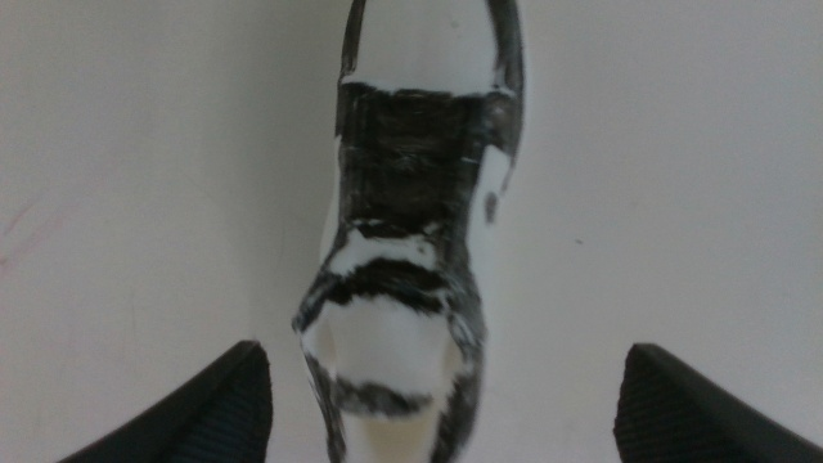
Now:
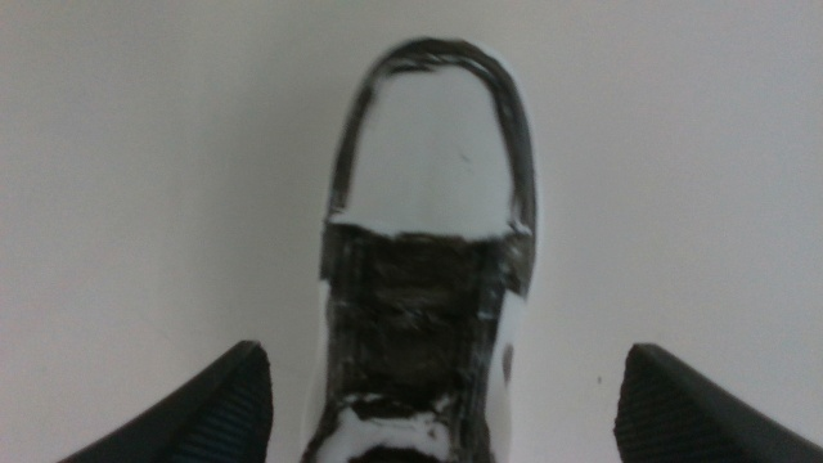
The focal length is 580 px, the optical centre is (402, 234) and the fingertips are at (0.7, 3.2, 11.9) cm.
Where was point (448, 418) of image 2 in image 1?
[435, 238]
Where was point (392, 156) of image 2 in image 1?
[393, 23]
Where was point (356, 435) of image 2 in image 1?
[361, 249]
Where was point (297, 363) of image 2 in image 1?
[320, 221]
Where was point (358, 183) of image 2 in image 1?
[364, 45]
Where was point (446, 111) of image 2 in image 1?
out of view
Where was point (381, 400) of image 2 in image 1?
[381, 224]
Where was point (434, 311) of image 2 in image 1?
[425, 156]
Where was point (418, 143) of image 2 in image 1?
[415, 11]
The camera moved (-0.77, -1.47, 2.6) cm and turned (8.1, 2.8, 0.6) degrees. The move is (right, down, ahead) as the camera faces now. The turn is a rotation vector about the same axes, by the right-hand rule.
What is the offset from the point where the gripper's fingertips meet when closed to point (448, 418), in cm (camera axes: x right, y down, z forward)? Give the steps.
In image 1: (435, 238)
Lens distortion: small
Corrected for the turn = (435, 238) rotated by (-8.1, -2.8, -0.6) degrees = (407, 320)
Disparity in y = 320 - 418 = -98 px
Pixels from centre = 320 - 234 = 86 px
Depth = (focal length * move down - pixels from centre * move ahead) / disparity = (580 * (-1.47) - 86 * 2.6) / (-98) = (-852.6 - 223.6) / (-98) = -1076.2 / (-98) = 11.0 cm
Right of the camera = (x - centre x) * depth / focal length = (448 - 402) * 11.0 / 580 = 0.9 cm
Down from the camera = (y - centre y) * depth / focal length = (418 - 234) * 11.0 / 580 = 3.5 cm
Offset = (right, down, depth) - fingertips = (0.9, 3.5, 11.0) - (0.7, 3.2, 11.9) = (0.2, 0.3, -0.9) cm
Would closing now pinch that exact spot? yes
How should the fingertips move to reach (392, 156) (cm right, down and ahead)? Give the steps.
In image 1: (393, 23)
Lens distortion: small
Corrected for the turn = (393, 23) rotated by (-8.1, -2.8, -0.6) degrees = (364, 112)
Disparity in y = 112 - 156 = -44 px
Pixels from centre = 112 - 234 = -122 px
Depth = (focal length * move down - pixels from centre * move ahead) / disparity = (580 * (-1.47) - (-122) * 2.6) / (-44) = (-852.6 - (-317.2)) / (-44) = -535.4 / (-44) = 12.2 cm
Right of the camera = (x - centre x) * depth / focal length = (392 - 402) * 12.2 / 580 = -0.2 cm
Down from the camera = (y - centre y) * depth / focal length = (156 - 234) * 12.2 / 580 = -1.6 cm
Offset = (right, down, depth) - fingertips = (-0.2, -1.6, 12.2) - (0.7, 3.2, 11.9) = (-0.9, -4.8, 0.3) cm
Would closing now pinch that exact spot? no
